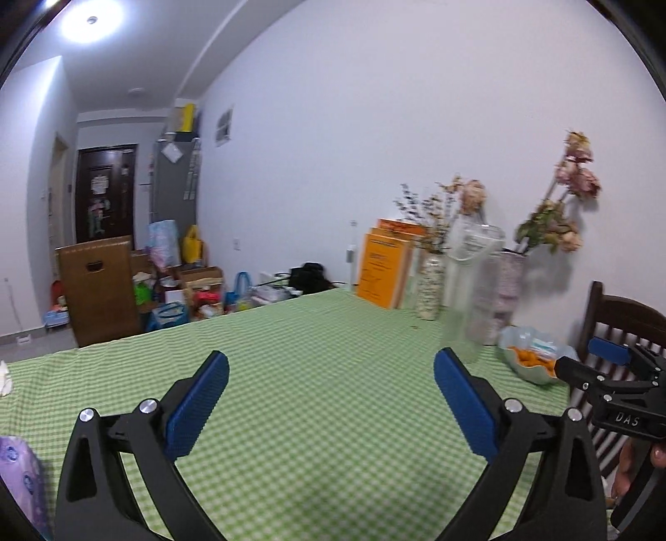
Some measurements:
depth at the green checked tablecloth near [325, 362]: 477 mm
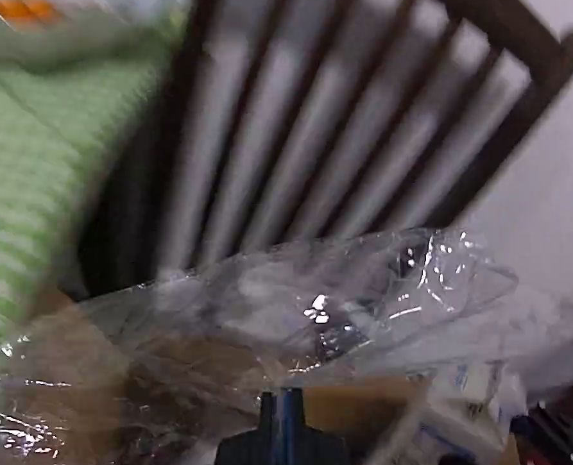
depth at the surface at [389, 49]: 362 mm
